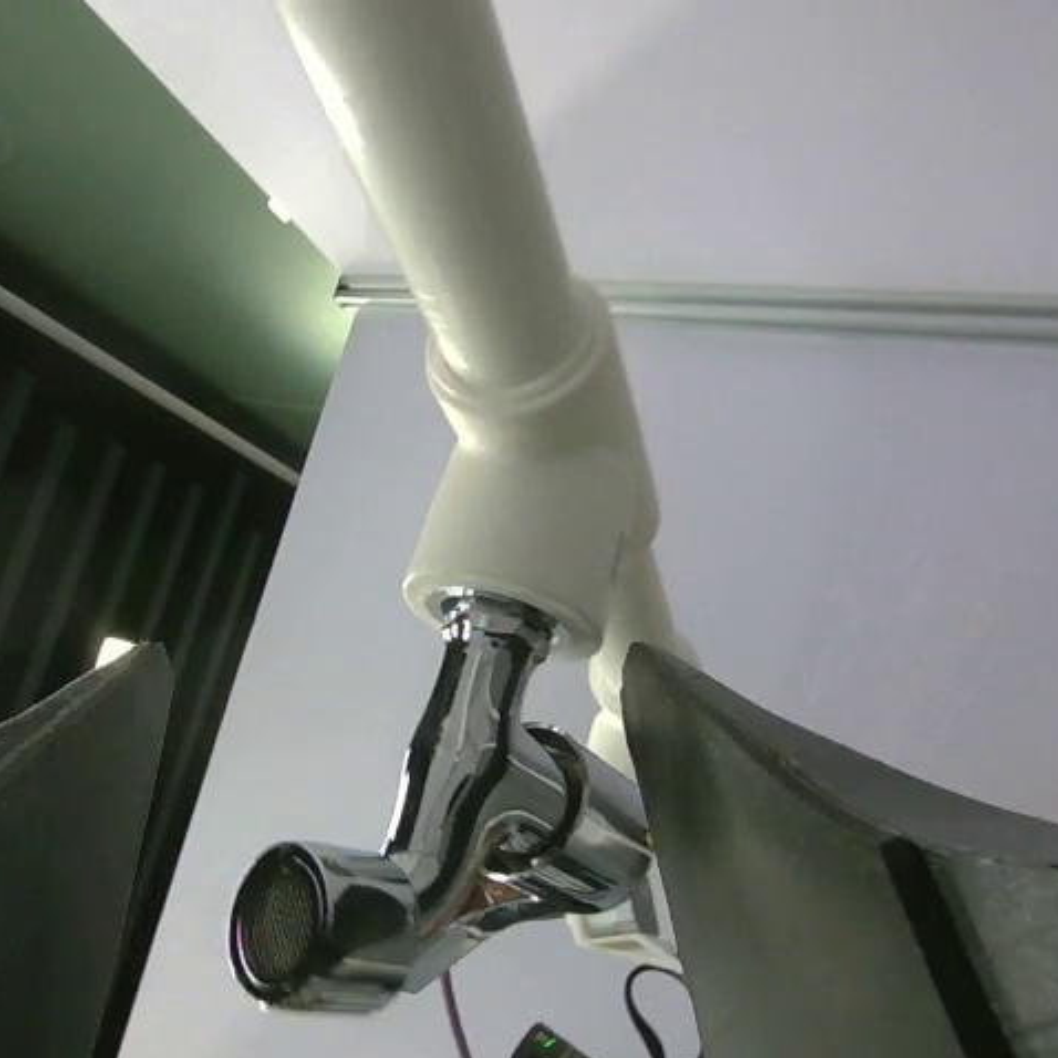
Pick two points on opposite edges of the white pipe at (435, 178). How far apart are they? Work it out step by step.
Actual size ≈ 2.3 cm
Edge pixels: (373, 203), (529, 141)
Apparent size = √((529 − 373)² + (203 − 141)²) = 168 px
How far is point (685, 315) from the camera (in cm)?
79.8
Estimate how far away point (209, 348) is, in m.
1.94
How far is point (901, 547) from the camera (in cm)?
67.7
